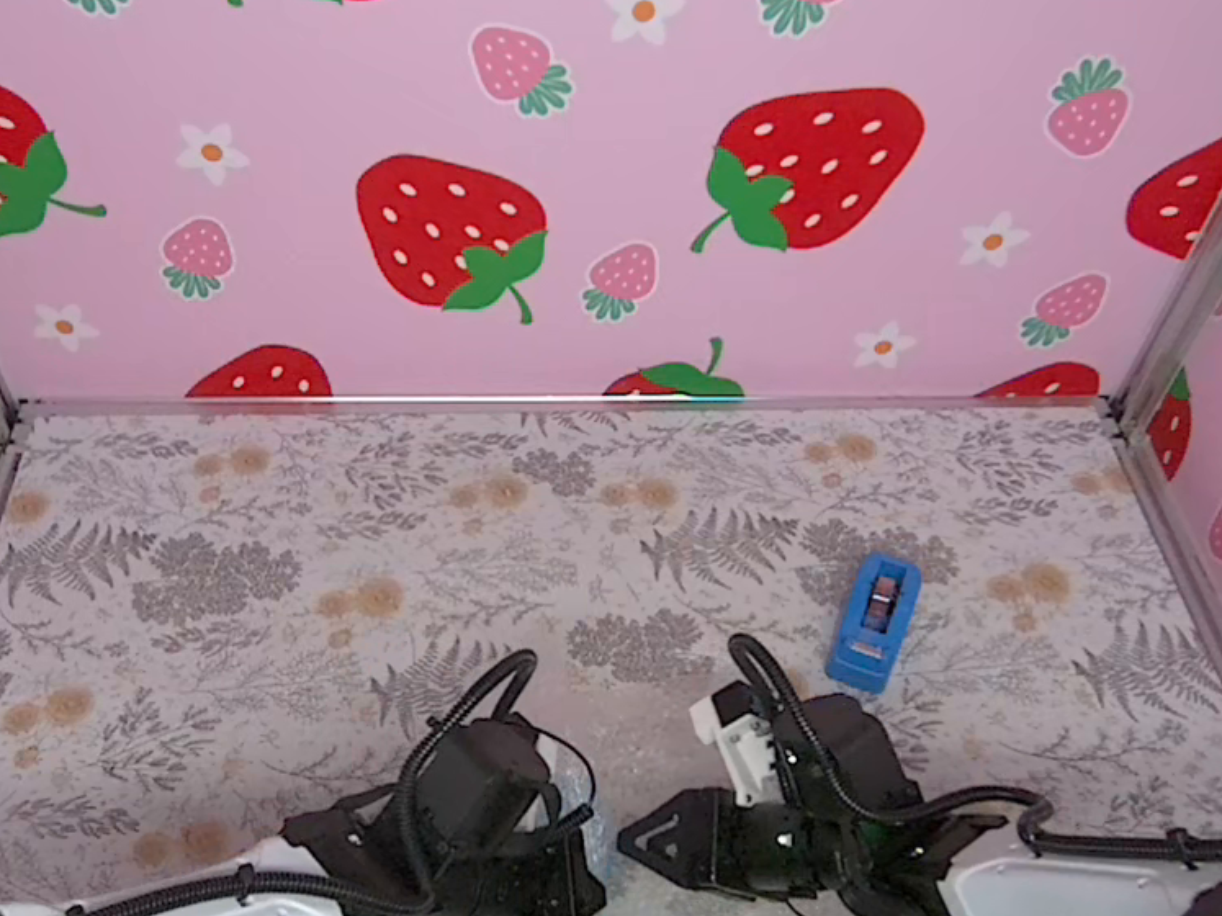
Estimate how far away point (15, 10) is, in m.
0.952
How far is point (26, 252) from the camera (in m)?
1.113
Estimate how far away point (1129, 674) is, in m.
1.041
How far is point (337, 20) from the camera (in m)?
0.957
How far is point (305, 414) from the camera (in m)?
1.250
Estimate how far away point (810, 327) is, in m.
1.206
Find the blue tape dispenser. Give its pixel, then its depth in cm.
(879, 607), 102.6 cm
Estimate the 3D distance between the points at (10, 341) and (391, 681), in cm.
54.2
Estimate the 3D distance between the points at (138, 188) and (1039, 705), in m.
0.918
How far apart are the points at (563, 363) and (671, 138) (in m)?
0.271
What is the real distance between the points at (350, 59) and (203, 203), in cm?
20.4
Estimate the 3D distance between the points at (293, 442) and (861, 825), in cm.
70.7
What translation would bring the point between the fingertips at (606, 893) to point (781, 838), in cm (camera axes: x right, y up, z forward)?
11.1, 5.3, -5.1
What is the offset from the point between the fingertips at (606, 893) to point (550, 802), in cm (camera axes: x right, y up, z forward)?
-4.5, 9.9, -14.8
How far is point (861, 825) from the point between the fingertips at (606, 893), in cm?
20.4
